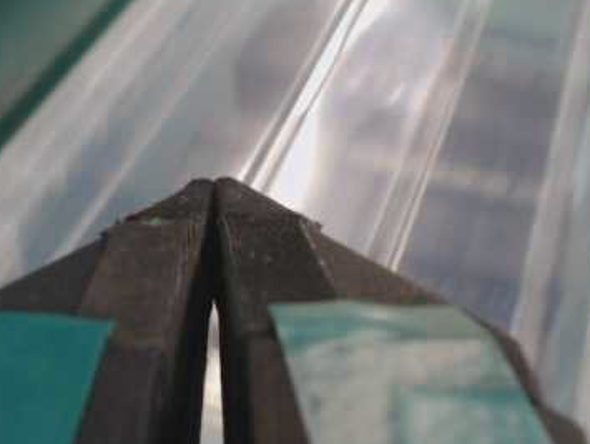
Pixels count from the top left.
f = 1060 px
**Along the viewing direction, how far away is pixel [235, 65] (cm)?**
~46.5 cm

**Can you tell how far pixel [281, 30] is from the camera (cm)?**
~48.2 cm

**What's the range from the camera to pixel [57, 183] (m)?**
~0.341 m

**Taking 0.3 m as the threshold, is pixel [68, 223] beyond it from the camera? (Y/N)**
Y

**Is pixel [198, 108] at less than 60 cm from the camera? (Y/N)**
Y

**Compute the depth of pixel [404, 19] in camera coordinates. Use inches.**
~19.8 in

